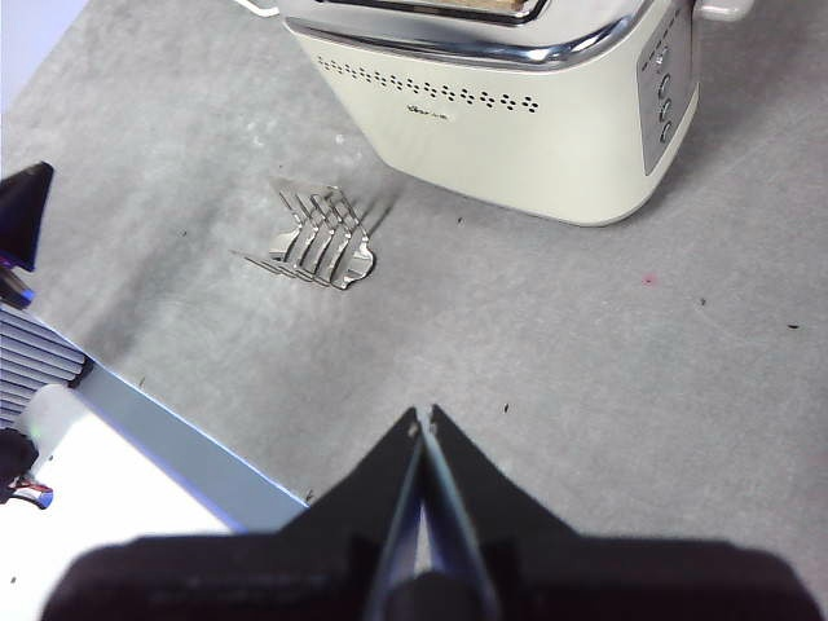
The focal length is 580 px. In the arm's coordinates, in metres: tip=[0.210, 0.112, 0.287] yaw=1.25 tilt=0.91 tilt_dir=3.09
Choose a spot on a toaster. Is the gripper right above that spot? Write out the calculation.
Toaster: at (550, 109)
Where the gripper would land: (568, 564)
Error right in the picture ≈ 0.030 m (measured in the arm's xy plane; from this camera angle, the point appears left of the landing spot)
Error up in the picture ≈ 0.214 m
Picture right, in the arm's axes = (cos(yaw), sin(yaw)) = (cos(1.25), sin(1.25)) = (0.315, 0.949)
Picture up, in the arm's axes = (-sin(yaw), cos(yaw)) = (-0.949, 0.315)
Move = error right × picture right + error up × picture up = 0.030 × (0.315, 0.949) + 0.214 × (-0.949, 0.315) = (-0.194, 0.096) m
Target = tip + move = (0.210, 0.112) + (-0.194, 0.096) = (0.016, 0.208) m
Length of the move = √((-0.194)² + 0.096²) = 0.216 m
Lined up (within 0.02 m)? 0.216 ≥ 0.02, so no
